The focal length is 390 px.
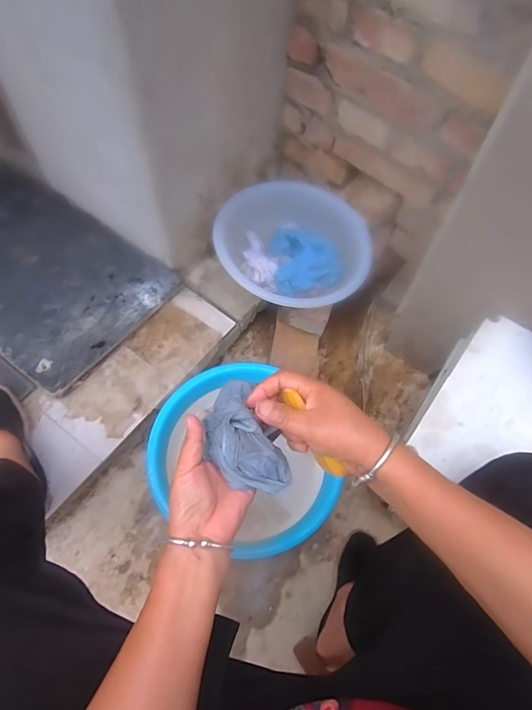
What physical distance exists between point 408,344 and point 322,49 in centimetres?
57.9

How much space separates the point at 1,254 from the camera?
861 millimetres

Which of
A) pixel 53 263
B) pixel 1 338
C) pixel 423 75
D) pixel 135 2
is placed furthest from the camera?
pixel 53 263

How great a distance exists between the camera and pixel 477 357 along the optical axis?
676 mm

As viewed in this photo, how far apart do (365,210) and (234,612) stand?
0.871m

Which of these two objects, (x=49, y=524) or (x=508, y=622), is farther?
(x=49, y=524)

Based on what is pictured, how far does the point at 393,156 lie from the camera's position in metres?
0.793

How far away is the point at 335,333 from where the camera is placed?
39.07 inches

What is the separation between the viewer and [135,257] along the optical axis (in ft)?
2.781

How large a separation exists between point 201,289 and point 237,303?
3.44 inches

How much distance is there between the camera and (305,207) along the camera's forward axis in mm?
876

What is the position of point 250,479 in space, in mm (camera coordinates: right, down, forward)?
(-15, 126, 384)

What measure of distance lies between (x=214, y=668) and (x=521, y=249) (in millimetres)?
710

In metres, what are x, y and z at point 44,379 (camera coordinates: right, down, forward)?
(-0.403, 0.050, 0.732)

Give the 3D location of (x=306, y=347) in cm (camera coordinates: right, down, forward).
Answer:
(9.2, -1.2, 87.9)

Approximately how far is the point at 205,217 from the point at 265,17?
33.2 cm

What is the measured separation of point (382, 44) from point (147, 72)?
1.282ft

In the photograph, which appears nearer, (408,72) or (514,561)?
(514,561)

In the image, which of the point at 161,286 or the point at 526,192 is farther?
the point at 161,286

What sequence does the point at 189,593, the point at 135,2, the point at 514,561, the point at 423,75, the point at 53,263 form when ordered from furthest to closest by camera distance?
1. the point at 53,263
2. the point at 423,75
3. the point at 135,2
4. the point at 189,593
5. the point at 514,561

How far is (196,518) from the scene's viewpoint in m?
0.356

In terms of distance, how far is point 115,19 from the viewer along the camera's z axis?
0.476 meters

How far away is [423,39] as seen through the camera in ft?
2.061
